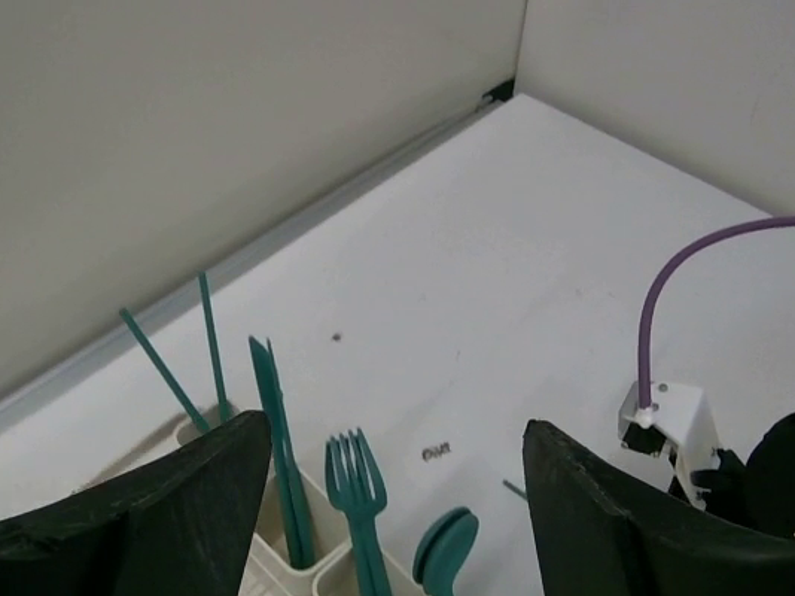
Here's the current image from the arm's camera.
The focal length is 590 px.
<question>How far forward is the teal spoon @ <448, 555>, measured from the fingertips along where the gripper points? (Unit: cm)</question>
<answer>2.3 cm or so.</answer>
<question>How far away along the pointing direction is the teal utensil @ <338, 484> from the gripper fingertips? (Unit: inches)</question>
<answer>Approx. 2.3 in.</answer>
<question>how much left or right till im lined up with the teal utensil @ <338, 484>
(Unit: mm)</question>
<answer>From here, 34 mm to the left.</answer>
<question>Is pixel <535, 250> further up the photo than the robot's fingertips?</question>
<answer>Yes.</answer>
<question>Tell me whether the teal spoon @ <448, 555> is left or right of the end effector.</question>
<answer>Going by the photo, right.</answer>
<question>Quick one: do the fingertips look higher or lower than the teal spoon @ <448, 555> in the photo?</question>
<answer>In the photo, the fingertips appear higher than the teal spoon @ <448, 555>.</answer>
